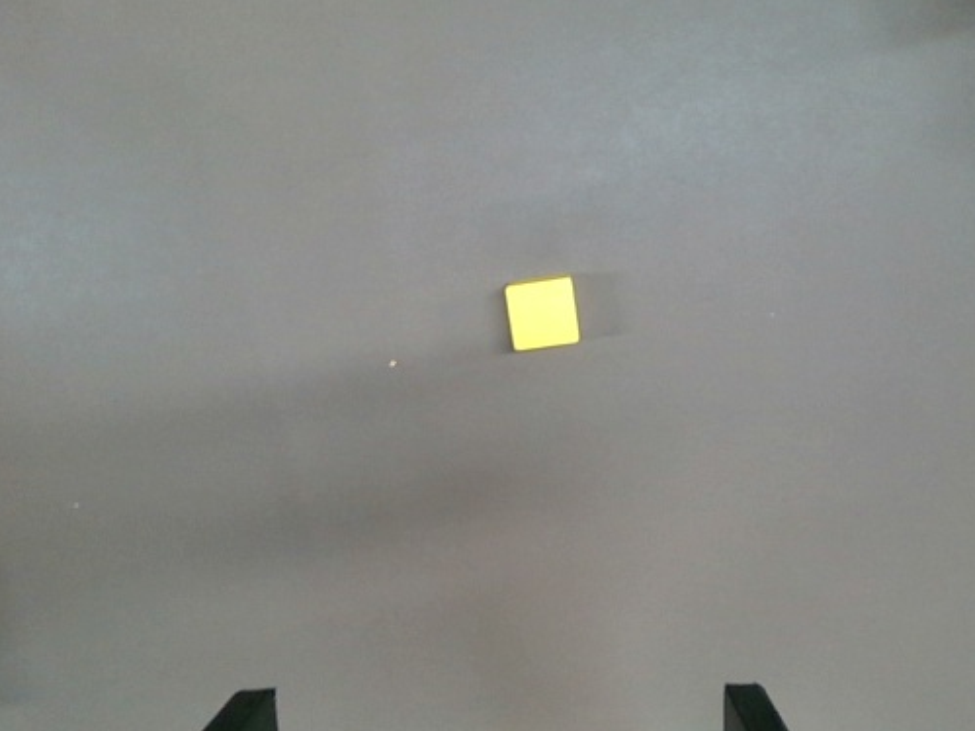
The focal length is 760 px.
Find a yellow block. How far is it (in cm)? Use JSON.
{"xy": [540, 303], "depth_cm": 56.5}
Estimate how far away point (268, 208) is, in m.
0.598
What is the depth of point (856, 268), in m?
0.599
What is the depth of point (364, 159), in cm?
58.7
